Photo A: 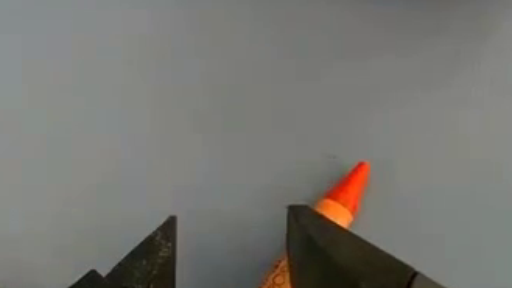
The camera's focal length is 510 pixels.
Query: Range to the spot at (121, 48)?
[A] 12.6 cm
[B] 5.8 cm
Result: A
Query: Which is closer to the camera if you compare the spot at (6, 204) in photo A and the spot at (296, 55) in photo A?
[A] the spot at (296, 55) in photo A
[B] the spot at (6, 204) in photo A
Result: B
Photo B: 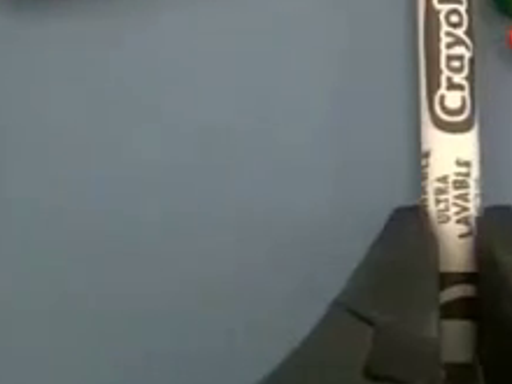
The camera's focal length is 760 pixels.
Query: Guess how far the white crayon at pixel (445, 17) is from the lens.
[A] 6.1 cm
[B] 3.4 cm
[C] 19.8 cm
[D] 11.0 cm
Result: D
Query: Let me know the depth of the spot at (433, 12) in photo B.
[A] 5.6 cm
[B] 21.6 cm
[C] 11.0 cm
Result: C
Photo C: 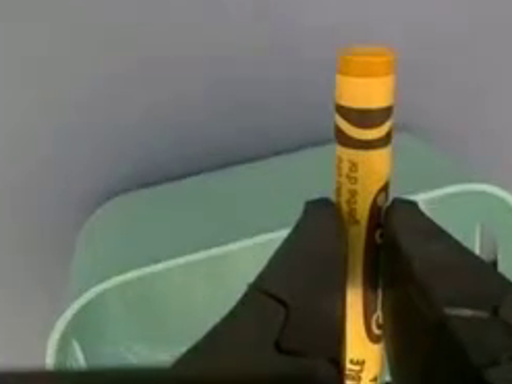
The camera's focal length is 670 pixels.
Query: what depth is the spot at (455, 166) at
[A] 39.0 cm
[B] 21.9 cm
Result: B
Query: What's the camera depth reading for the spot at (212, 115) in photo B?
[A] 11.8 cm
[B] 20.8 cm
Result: A
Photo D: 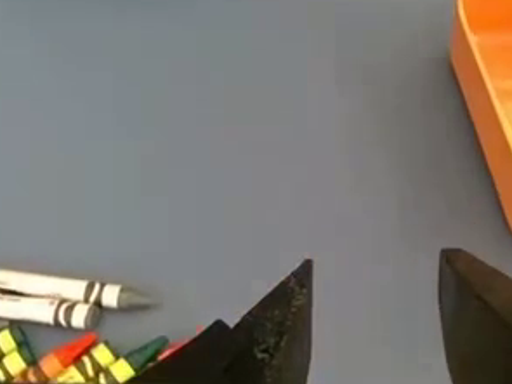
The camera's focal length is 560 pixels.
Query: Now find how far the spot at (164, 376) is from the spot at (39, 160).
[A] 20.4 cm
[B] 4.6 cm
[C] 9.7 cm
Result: A
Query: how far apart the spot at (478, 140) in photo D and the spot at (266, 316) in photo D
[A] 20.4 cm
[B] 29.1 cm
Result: A
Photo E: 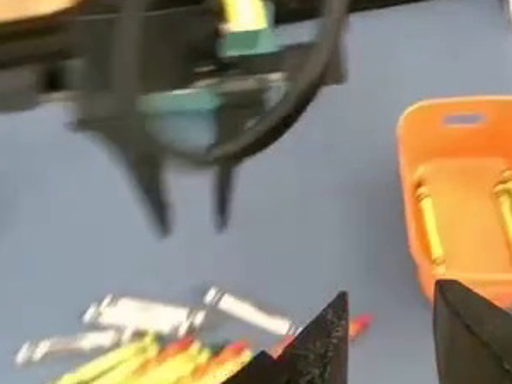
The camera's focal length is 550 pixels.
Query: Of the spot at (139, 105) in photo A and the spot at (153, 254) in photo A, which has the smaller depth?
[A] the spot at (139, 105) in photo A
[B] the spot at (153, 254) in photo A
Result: B
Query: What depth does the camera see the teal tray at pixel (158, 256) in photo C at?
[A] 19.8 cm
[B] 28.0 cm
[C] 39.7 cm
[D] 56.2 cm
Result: A
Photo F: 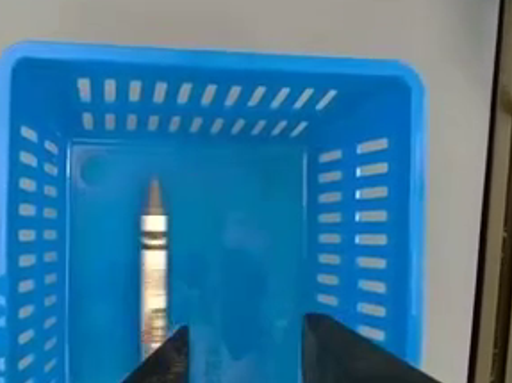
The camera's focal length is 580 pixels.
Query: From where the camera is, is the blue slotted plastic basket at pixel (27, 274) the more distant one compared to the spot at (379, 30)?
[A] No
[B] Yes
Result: A
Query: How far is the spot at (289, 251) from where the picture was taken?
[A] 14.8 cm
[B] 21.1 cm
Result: B
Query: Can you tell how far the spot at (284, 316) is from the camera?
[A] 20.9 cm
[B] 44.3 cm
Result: A
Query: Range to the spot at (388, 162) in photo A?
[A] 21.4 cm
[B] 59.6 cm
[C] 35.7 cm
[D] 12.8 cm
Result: D
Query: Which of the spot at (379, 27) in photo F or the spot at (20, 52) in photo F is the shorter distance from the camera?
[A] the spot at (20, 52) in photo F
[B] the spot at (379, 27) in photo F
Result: A
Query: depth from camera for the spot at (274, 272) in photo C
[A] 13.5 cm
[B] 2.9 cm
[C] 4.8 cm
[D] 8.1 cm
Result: D
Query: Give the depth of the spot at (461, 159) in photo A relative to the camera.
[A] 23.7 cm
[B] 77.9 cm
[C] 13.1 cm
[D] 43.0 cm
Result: C
